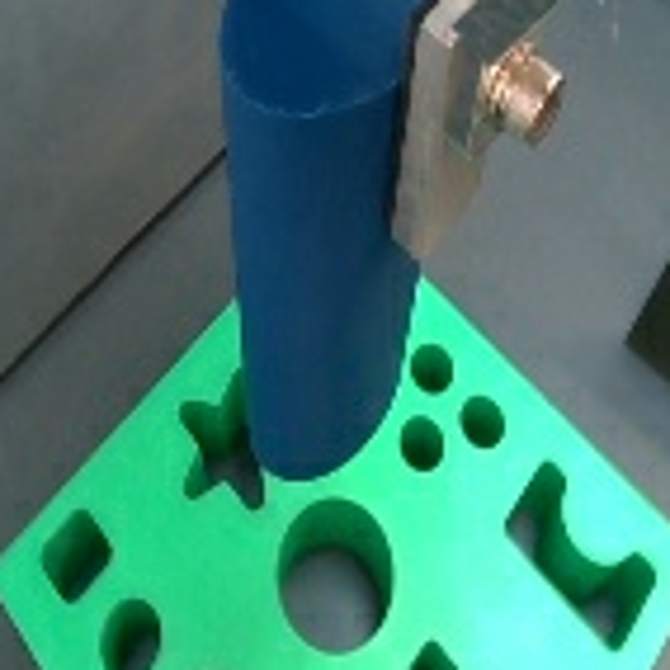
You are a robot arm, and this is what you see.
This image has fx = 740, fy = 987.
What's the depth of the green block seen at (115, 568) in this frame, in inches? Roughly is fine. 13 in
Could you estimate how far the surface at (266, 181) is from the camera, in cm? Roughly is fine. 12 cm
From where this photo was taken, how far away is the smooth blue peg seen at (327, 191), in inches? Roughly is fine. 5 in
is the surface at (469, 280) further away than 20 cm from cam yes
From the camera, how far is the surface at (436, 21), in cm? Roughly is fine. 11 cm
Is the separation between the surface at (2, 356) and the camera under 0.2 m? no
